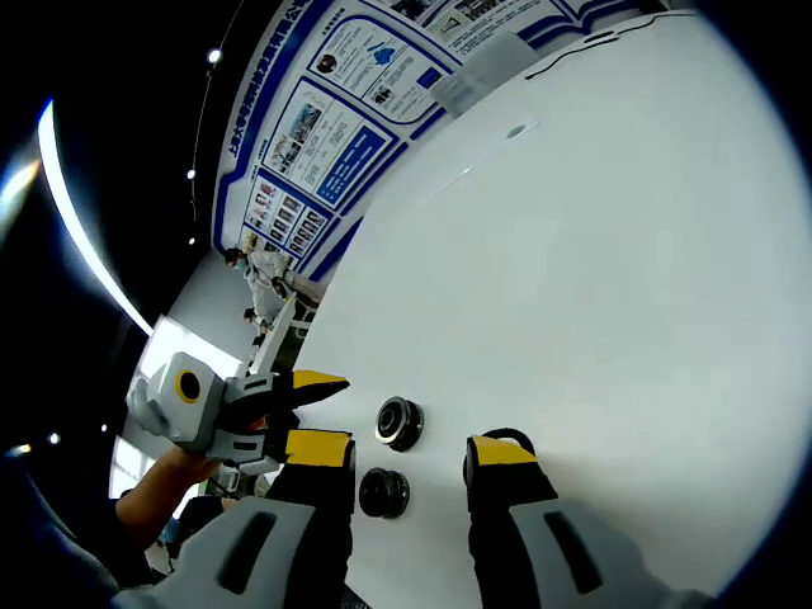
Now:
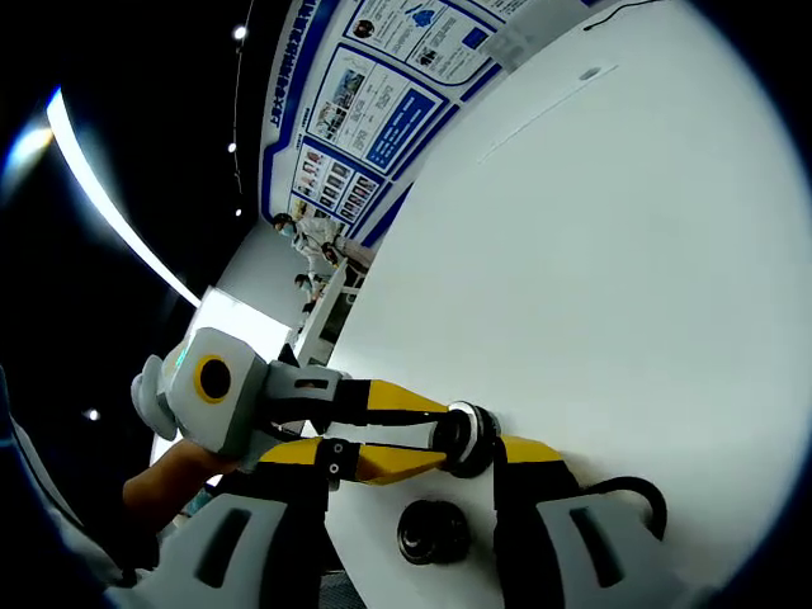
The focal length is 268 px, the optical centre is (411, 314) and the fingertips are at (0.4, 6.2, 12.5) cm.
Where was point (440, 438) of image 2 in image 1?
[382, 423]
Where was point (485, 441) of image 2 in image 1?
[412, 424]
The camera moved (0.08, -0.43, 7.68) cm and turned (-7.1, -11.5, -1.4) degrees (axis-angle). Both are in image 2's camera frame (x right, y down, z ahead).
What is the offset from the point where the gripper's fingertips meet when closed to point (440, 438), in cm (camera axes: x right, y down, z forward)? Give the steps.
Same point in image 1: (382, 423)
Lens distortion: small
Without the rotation = (382, 423) rotated by (7.1, 11.5, 1.4) degrees = (434, 386)
Parallax in y = 386 - 438 = -52 px
Pixels from centre = 386 - 314 = 72 px
Depth = (focal length * move down - pixels from centre * move ahead) / parallax = (268 * (-0.43) - 72 * 7.68) / (-52) = (-115.24 - 552.96) / (-52) = -668.2 / (-52) = 12.9 cm
Right of the camera: about 1.5 cm
Down from the camera: about 6.5 cm
Offset = (right, down, depth) - fingertips = (1.5, 6.5, 12.9) - (0.4, 6.2, 12.5) = (1.1, 0.3, 0.4) cm
If I closed now, would that point be between the fingertips? yes
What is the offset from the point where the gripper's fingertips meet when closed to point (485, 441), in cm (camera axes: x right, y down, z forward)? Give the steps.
Same point in image 1: (412, 424)
Lens distortion: too large to triangulate
Estimated depth: about 12.2 cm
Right of the camera: about 3.8 cm
Down from the camera: about 6.5 cm
Offset = (right, down, depth) - fingertips = (3.8, 6.5, 12.2) - (0.4, 6.2, 12.5) = (3.4, 0.3, -0.3) cm
If I closed now, would that point be between the fingertips? maybe
